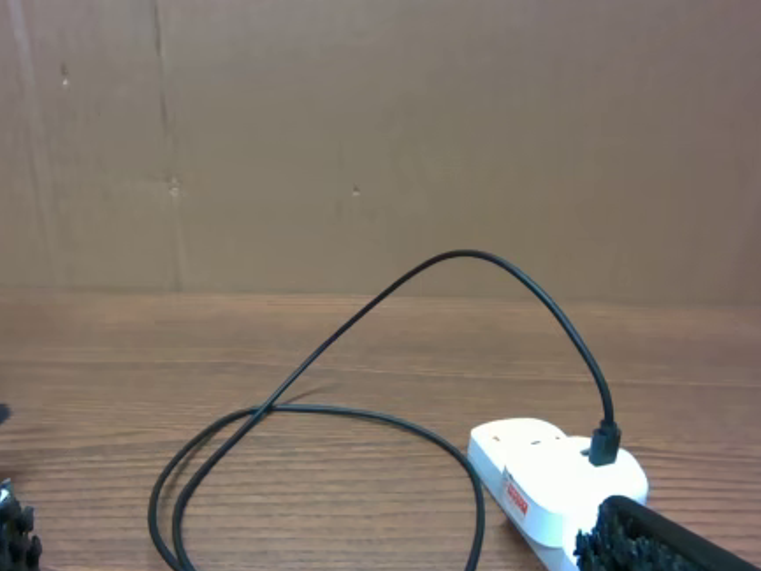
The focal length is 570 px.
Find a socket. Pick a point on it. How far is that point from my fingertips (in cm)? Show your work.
Where the fingertips would meet: pixel (317, 523), depth ≈ 9.5 cm
Socket: pixel (535, 484), depth ≈ 29.3 cm
Forward = object depth - fingertip depth = 29.3 - 9.5 = 19.8 cm
Right of the fingertips ≈ 11.2 cm
Down from the fingertips ≈ 5.3 cm
Total distance = √(forward² + right² + down²) = √(19.8² + 11.2² + 5.3²) = 23.4 cm
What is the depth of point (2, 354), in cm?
51.4
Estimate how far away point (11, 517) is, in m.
0.087
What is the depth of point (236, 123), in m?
0.566
